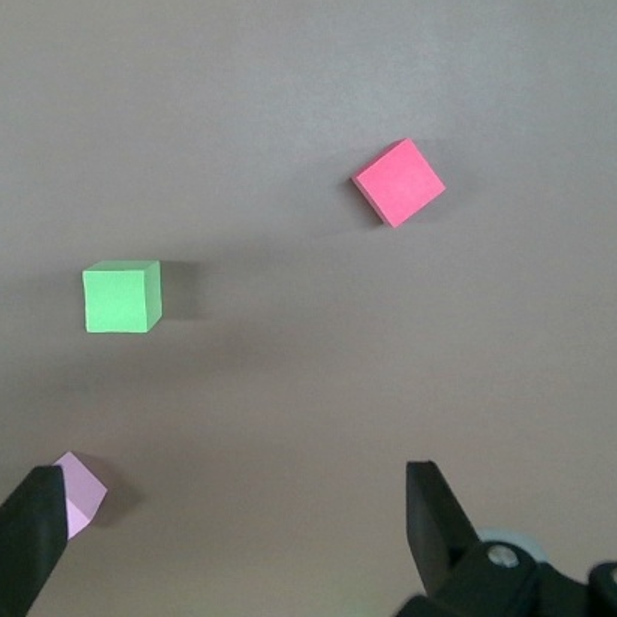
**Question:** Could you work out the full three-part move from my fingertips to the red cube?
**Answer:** Right: 12.7cm, up: 8.8cm, forward: 37.1cm.

